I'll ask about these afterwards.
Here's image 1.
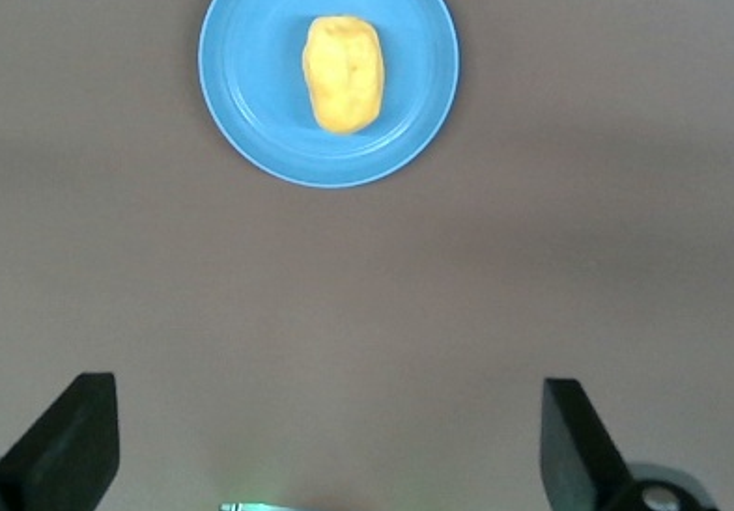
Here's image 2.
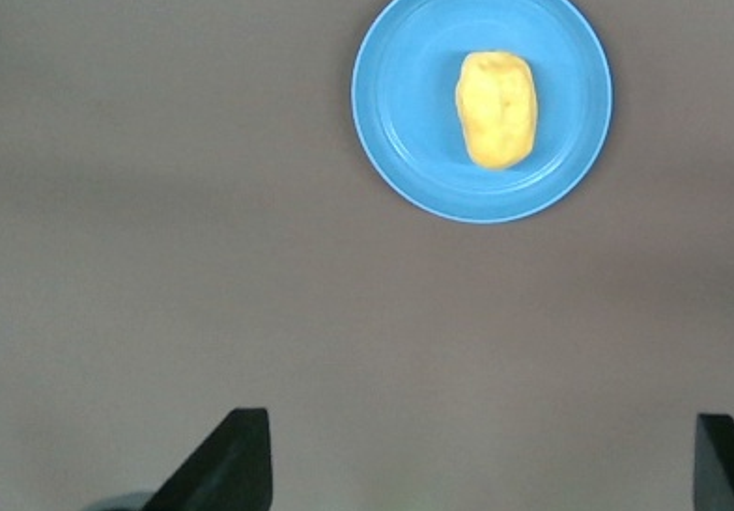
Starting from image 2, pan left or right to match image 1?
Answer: right
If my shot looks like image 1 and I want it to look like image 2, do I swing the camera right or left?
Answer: left
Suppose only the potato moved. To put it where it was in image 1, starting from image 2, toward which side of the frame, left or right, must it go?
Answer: left
